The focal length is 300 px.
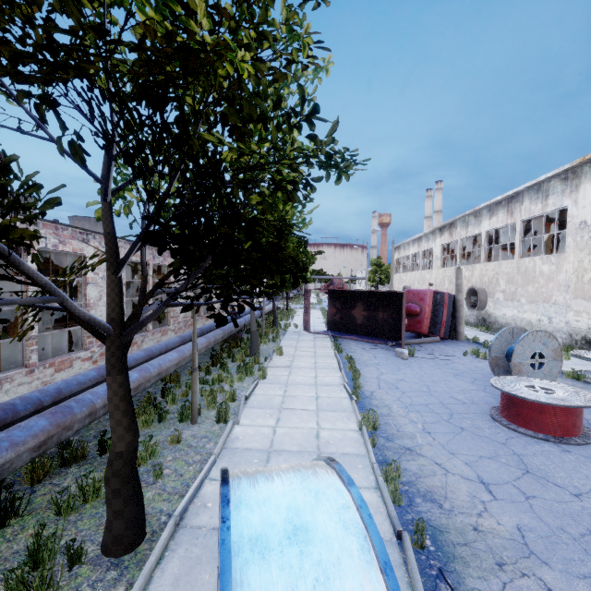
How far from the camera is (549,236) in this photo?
70.0ft

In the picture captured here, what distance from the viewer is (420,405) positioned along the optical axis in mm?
8492

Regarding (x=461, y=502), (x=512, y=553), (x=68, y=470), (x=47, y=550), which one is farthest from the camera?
(x=68, y=470)

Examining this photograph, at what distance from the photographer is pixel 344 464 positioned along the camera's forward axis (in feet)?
18.5

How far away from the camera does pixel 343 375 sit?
423 inches

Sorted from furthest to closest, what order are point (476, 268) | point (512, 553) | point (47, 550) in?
point (476, 268) → point (512, 553) → point (47, 550)

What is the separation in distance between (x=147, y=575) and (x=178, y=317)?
13.9 metres

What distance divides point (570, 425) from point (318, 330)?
15879 mm

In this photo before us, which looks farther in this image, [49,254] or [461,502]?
[49,254]

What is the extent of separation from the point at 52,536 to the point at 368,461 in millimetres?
4921

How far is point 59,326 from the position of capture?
21062 millimetres

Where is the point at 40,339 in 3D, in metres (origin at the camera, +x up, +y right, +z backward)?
(-1.41, -8.19, -9.48)

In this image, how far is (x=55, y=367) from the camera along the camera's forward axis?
334 inches

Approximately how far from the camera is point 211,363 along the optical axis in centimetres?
1209

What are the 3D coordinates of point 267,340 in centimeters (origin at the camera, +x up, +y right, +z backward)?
(-248, -156, -1639)

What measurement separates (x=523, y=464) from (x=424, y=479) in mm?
2223

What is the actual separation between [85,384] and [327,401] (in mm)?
6108

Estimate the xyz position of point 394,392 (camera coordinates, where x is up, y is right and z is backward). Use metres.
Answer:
(-3.13, 3.19, -9.48)

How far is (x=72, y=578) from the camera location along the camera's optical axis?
11.2 ft

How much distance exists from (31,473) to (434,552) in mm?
6275

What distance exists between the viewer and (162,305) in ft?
13.1

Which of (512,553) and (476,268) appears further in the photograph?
(476,268)

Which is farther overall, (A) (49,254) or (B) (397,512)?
(A) (49,254)
